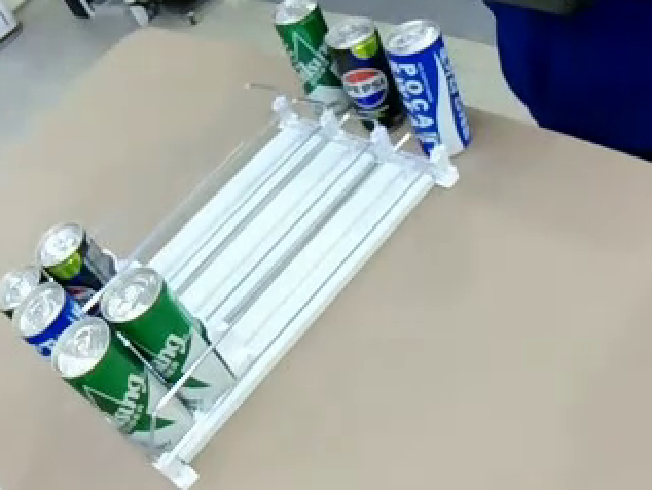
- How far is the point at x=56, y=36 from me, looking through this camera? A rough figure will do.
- Its depth is about 360 centimeters.
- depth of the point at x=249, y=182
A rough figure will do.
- That's 79 centimeters.
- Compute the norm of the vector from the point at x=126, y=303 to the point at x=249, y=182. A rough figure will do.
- 29 centimeters or so.
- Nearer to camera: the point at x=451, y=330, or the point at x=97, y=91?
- The point at x=451, y=330, it seems.
